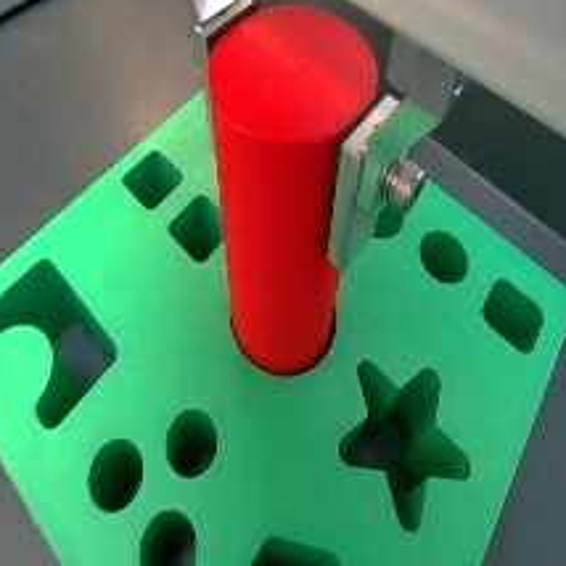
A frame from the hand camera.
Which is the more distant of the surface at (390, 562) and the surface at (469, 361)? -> the surface at (469, 361)
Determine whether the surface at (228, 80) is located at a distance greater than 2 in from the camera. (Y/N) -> Y
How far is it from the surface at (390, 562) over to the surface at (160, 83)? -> approx. 12.0 in
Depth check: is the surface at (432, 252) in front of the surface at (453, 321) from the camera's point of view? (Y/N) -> N
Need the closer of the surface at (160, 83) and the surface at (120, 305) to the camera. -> the surface at (120, 305)
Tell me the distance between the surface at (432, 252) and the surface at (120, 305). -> approx. 6.8 in
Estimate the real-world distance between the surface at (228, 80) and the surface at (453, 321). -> approx. 5.7 in
